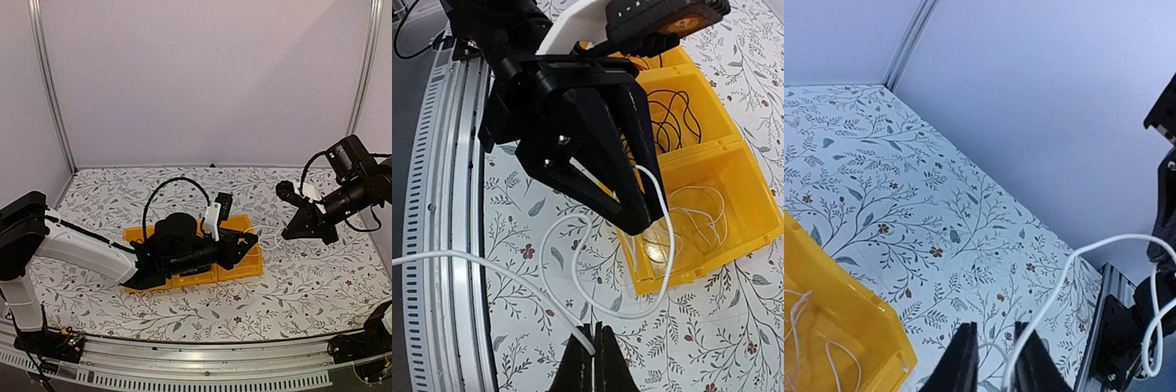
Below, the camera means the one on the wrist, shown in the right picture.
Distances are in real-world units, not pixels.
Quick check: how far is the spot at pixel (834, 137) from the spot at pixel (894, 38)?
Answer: 36.2 cm.
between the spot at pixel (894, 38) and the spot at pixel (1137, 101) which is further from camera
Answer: The spot at pixel (894, 38).
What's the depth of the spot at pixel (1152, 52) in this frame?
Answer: 41.5 cm.
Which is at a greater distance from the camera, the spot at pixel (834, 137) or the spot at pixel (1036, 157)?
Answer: The spot at pixel (1036, 157).
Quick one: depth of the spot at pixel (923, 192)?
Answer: 43.6 cm.
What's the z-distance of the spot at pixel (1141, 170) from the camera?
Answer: 49.2 cm.
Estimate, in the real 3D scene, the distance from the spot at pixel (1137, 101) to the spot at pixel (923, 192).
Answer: 43.4 cm.
